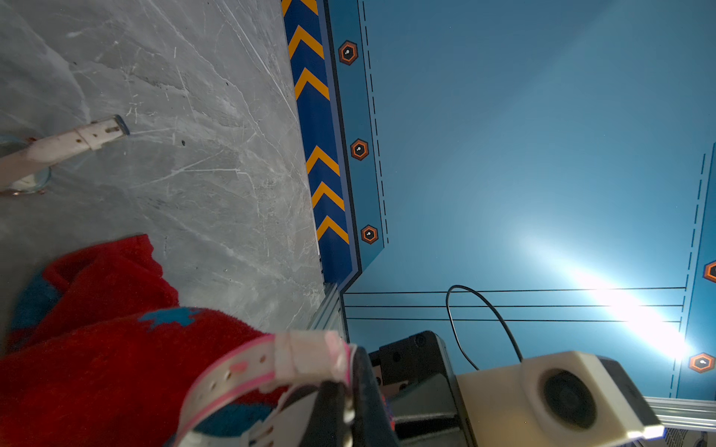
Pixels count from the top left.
Any idea how far the cloth at <96, 348> is from point <540, 322>? Reply in plain English.
=> The vector from the cloth at <96, 348> to point <540, 322> has a length of 75.0 cm.
closest to cam between point <317, 419> and the cloth at <96, 348>? Reply in plain English.
=> For point <317, 419> versus the cloth at <96, 348>, closer to the camera is point <317, 419>.
Depth to point <451, 164>, please. Reply in plain English.
=> Along the camera's viewing axis, point <451, 164> is 55.6 cm out.
Measure point <317, 419> to point <451, 164>, straight line. Reply in plain English.
=> distance from point <317, 419> to point <451, 164> is roughly 56.9 cm
Please tell me the depth of point <536, 274> as seen from the camera. Reply in plain English.
=> The depth of point <536, 274> is 56.4 cm.
